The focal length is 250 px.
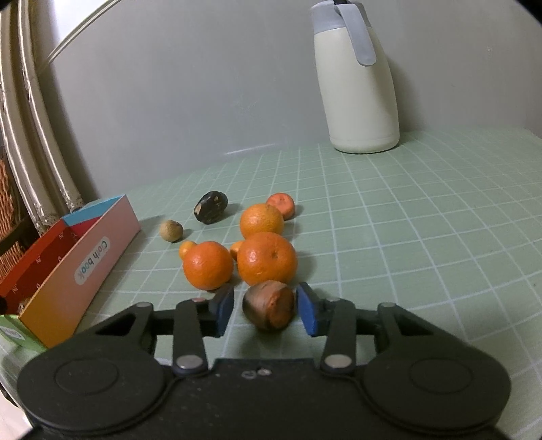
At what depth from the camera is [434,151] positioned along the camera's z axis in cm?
32.5

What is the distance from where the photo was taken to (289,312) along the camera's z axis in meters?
0.150

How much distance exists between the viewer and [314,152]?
0.438m

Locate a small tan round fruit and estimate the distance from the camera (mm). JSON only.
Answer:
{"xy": [171, 231], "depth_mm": 276}

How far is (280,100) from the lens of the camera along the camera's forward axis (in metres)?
0.470

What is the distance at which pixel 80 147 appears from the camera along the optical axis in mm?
612

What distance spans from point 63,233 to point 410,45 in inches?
29.41

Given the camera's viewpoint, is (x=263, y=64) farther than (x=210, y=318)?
Yes

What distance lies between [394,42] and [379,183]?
0.347 metres

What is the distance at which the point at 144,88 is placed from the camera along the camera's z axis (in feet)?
1.622

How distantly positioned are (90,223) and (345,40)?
492mm

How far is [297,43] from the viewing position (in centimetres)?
39.7

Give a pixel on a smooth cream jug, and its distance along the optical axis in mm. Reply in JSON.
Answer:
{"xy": [359, 91], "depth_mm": 317}

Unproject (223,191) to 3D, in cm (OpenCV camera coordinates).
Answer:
(-6.3, -6.0, 38.2)

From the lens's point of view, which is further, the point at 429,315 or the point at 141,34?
the point at 141,34

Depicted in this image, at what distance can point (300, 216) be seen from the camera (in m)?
0.265

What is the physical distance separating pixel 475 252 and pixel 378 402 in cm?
18.0

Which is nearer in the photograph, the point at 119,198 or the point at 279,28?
the point at 119,198

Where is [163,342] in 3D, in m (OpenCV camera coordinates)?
(-0.072, 0.079, 0.156)
